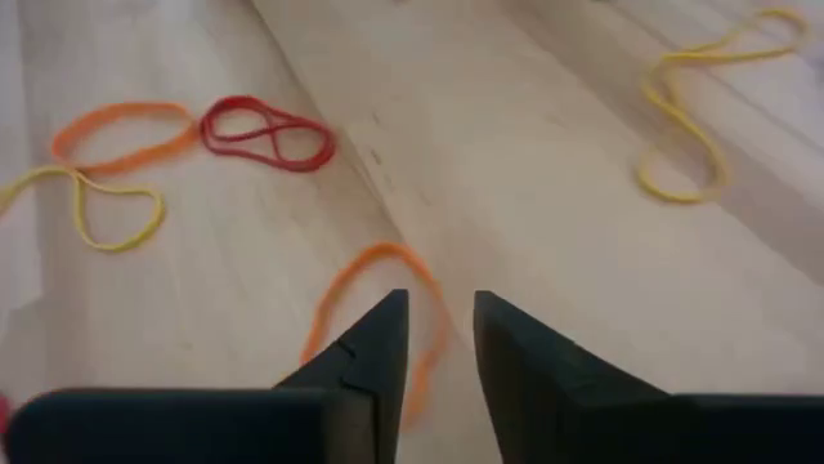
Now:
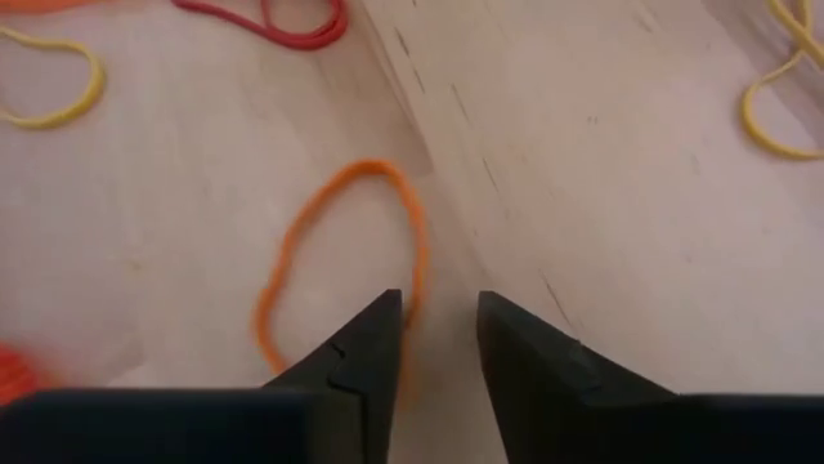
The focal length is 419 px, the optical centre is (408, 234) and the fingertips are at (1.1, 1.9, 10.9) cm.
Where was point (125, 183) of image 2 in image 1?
[179, 284]
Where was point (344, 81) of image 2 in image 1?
[335, 192]
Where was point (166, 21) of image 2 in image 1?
[207, 163]
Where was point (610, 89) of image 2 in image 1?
[537, 171]
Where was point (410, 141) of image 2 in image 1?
[391, 232]
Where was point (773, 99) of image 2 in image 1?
[660, 160]
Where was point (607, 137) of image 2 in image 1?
[539, 207]
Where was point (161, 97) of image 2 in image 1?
[205, 218]
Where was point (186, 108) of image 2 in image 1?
[222, 224]
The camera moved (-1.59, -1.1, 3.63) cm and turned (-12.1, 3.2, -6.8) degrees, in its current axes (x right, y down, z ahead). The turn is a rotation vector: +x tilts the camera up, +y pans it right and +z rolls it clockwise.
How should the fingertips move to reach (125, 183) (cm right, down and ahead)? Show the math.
Match in image 1: (179, 284)
Lens distortion: small
With the camera's turn undone = (179, 284) rotated by (12.1, -3.2, 6.8) degrees = (147, 166)
Shift in x = 147 - 125 = 22 px
Pixels from centre = 147 - 408 = -261 px
Depth = (focal length × move right - pixels from centre × move ahead) / shift = (419 × (-1.59) - (-261) × 3.63) / 22 = (-666.21 - (-947.43)) / 22 = 281.22 / 22 = 12.8 cm
Right of the camera = (x - centre x) × depth / focal length = (125 - 408) × 12.8 / 419 = -8.6 cm
Down from the camera = (y - centre y) × depth / focal length = (183 - 234) × 12.8 / 419 = -1.6 cm
Offset = (right, down, depth) - fingertips = (-8.6, -1.6, 12.8) - (1.1, 1.9, 10.9) = (-9.7, -3.5, 1.9) cm
Between the fingers? no
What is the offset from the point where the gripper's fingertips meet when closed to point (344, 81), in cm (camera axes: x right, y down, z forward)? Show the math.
Match in image 1: (335, 192)
Lens distortion: small
With the camera's turn undone = (335, 192) rotated by (12.1, -3.2, 6.8) degrees = (318, 88)
Shift in x = 318 - 344 = -26 px
Pixels from centre = 318 - 408 = -90 px
Depth = (focal length × move right - pixels from centre × move ahead) / shift = (419 × (-1.59) - (-90) × 3.63) / (-26) = (-666.21 - (-326.7)) / (-26) = -339.51 / (-26) = 13.1 cm
Right of the camera = (x - centre x) × depth / focal length = (344 - 408) × 13.1 / 419 = -2.0 cm
Down from the camera = (y - centre y) × depth / focal length = (81 - 234) × 13.1 / 419 = -4.8 cm
Offset = (right, down, depth) - fingertips = (-2.0, -4.8, 13.1) - (1.1, 1.9, 10.9) = (-3.1, -6.7, 2.2) cm
Between the fingers? no
